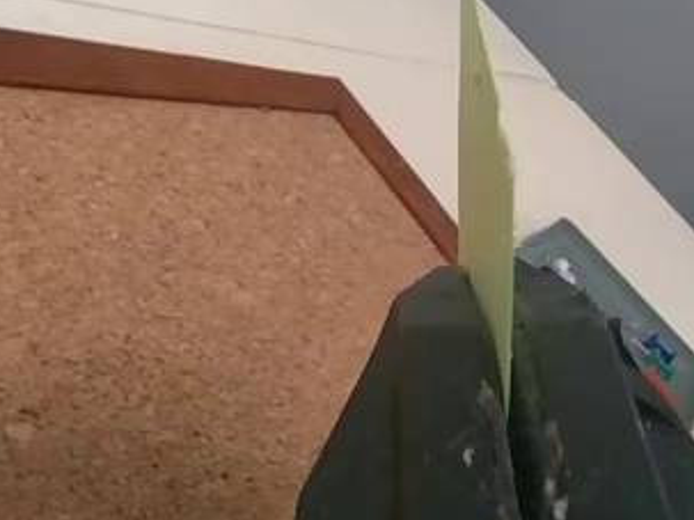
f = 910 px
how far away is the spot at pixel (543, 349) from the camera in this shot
71 mm

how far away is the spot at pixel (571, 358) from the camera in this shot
70 mm

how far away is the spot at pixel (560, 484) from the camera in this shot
60 mm

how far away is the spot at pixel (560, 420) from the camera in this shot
64 mm

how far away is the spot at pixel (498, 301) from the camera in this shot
76 mm

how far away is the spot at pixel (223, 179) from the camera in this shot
234 mm

